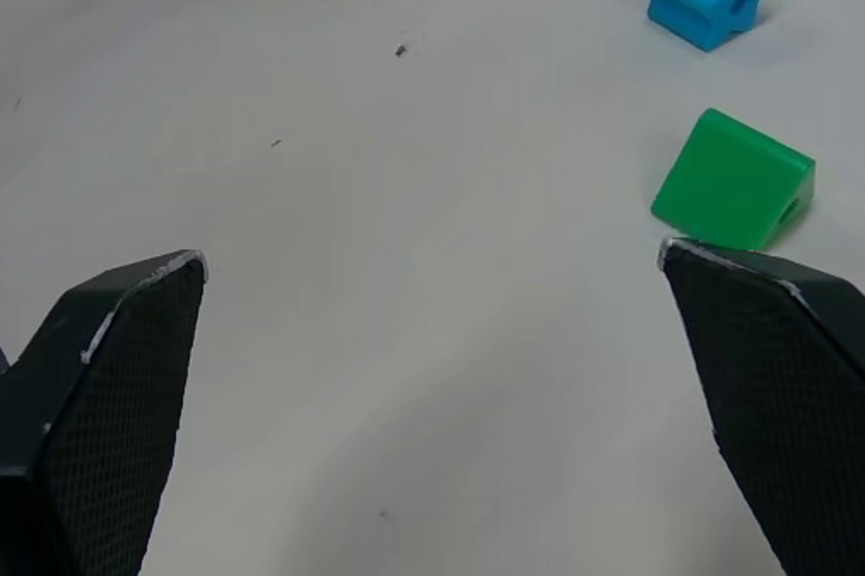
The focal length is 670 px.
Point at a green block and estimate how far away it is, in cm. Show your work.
Location: (737, 187)
Endpoints: (677, 159), (794, 220)
Apparent size = √((794 − 677)² + (220 − 159)²) = 132 px
Real size ≈ 3.3 cm
Depth = focal length × real size / apparent size = 670 × 3.3 / 132 = 16.8 cm
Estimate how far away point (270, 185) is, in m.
0.211
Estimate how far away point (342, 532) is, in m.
0.141
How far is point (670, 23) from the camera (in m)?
0.233
